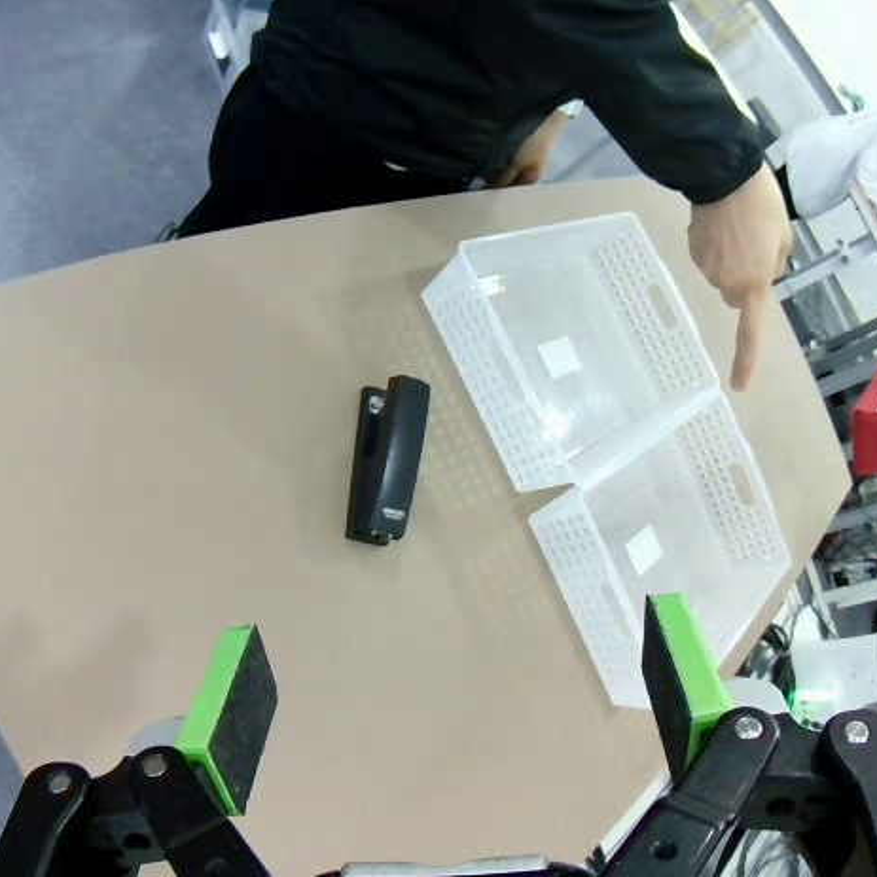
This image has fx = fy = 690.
**Question:** What is the real-world size of the stapler at its longest? Give it in centimeters. Just the number.
**Answer:** 11.6

**Question:** What's the depth to the stapler? Give it in centimeters. Just the number.
**Answer:** 46.1

